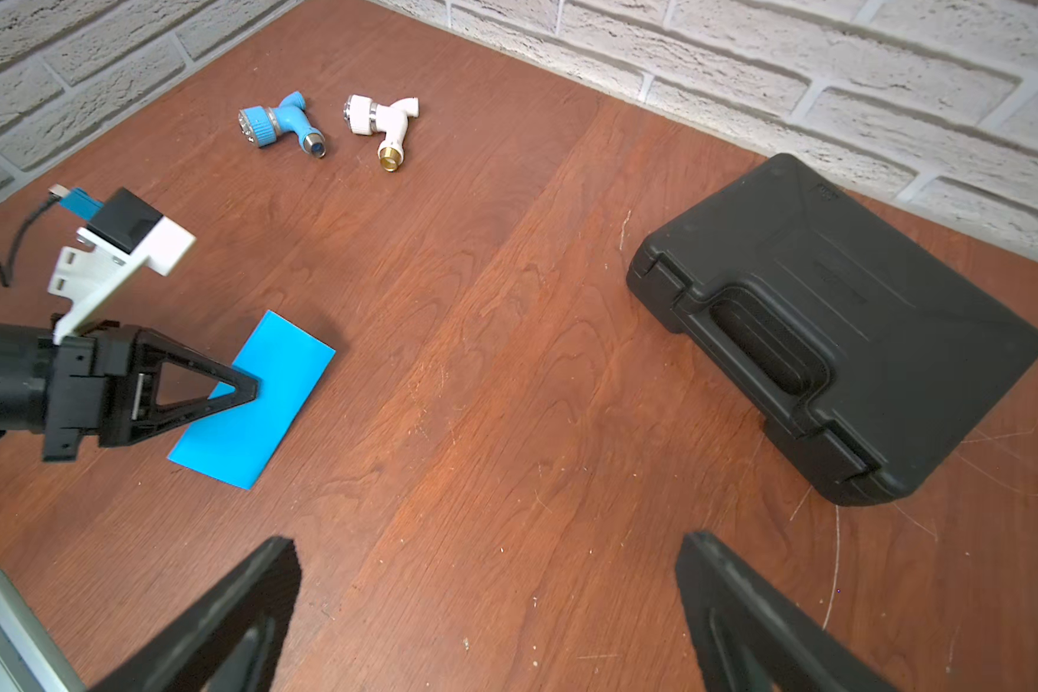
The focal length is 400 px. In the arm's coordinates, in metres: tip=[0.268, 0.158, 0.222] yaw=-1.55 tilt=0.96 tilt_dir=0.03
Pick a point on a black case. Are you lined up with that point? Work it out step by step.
Black case: at (873, 354)
Where the gripper would land, going straight down: (495, 561)
Offset right in the picture ≈ 0.275 m
Offset up in the picture ≈ 0.126 m
Picture right, in the arm's axes = (cos(yaw), sin(yaw)) = (cos(-1.55), sin(-1.55)) = (0.021, -1.000)
Picture up, in the arm's axes = (-sin(yaw), cos(yaw)) = (1.000, 0.021)
Move = offset right × picture right + offset up × picture up = 0.275 × (0.021, -1.000) + 0.126 × (1.000, 0.021) = (0.132, -0.272) m
Target = tip + move = (0.268, 0.158) + (0.132, -0.272) = (0.400, -0.114) m
Distance to move = √(0.132² + (-0.272)²) = 0.302 m
Lined up (within 0.02 m)? 0.302 ≥ 0.02, so no
